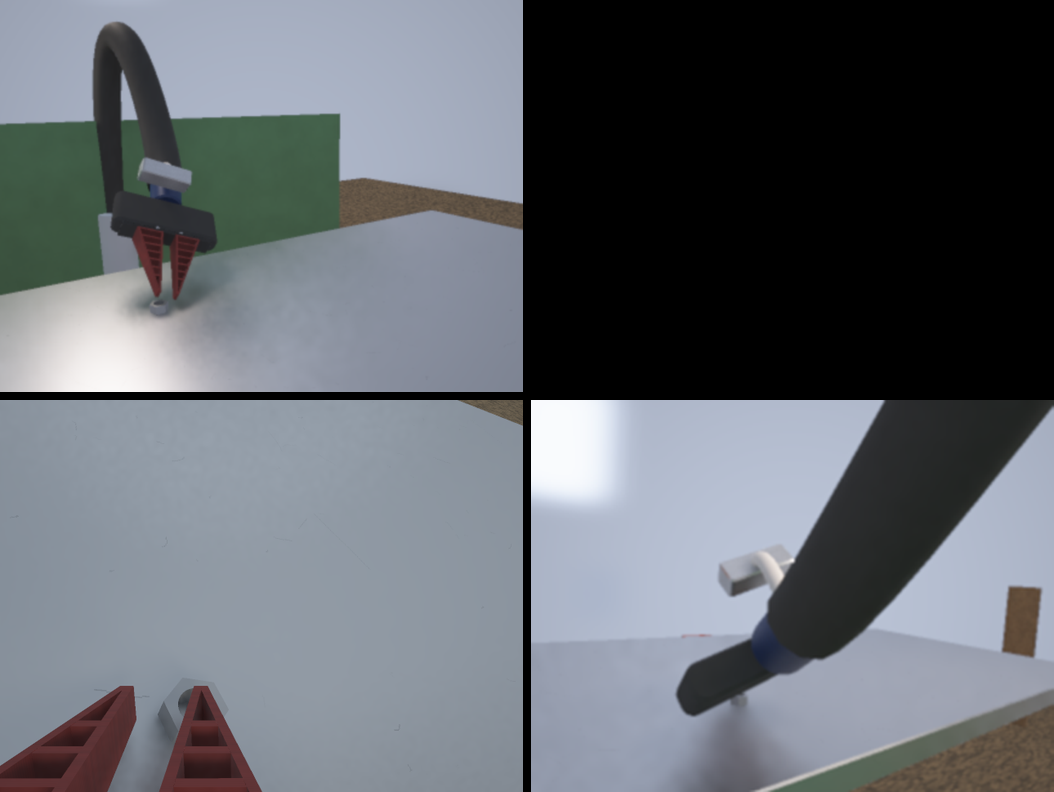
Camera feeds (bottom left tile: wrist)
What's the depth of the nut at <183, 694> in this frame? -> 15.1 cm
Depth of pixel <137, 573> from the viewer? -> 18.7 cm
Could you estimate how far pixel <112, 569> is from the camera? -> 18.4 cm
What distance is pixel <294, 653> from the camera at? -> 19.1 cm
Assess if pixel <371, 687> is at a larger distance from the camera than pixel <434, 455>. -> no
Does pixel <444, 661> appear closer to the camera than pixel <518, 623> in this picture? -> yes
